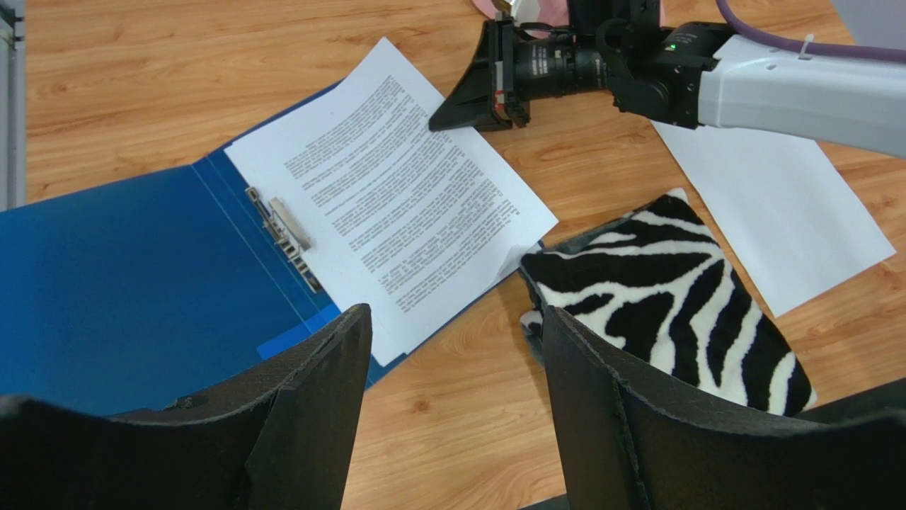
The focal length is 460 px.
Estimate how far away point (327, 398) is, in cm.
9.8
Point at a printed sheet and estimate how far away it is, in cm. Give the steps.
Position in the image: (393, 202)
Edges: (322, 95), (474, 301)
Size in the image = √((474 − 322)² + (301 − 95)²) = 256 px
True size ≈ 30.5 cm
Depth = focal length × true size ÷ size in the image = 460 × 30.5 ÷ 256 = 54.8 cm
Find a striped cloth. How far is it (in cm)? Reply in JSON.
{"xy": [670, 308], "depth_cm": 46.6}
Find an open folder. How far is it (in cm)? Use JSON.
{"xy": [117, 276], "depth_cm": 45.9}
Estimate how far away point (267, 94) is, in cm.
54.4
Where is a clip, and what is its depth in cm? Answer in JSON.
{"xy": [281, 239], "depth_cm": 48.9}
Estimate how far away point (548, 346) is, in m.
0.140
